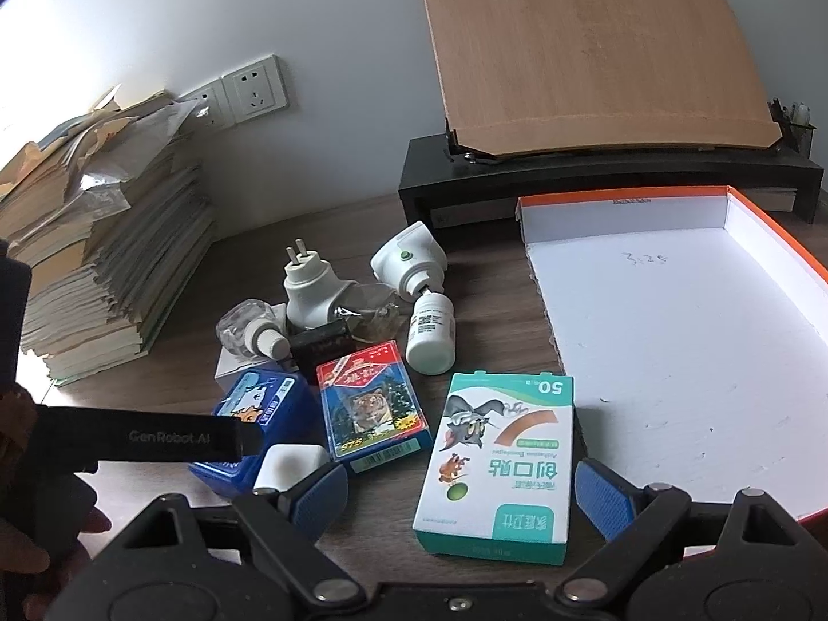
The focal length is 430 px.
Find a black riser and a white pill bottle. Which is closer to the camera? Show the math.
Black riser: pixel (572, 163), depth: about 35.2 cm
White pill bottle: pixel (432, 329), depth: about 28.0 cm
Comparison: 28.0 < 35.2
Closer: white pill bottle
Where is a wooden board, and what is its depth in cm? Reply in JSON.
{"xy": [595, 60], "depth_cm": 35.0}
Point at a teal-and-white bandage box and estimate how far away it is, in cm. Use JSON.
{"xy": [498, 466], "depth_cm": 20.0}
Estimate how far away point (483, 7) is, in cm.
34.4
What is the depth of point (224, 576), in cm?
5.4
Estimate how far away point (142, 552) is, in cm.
5.4
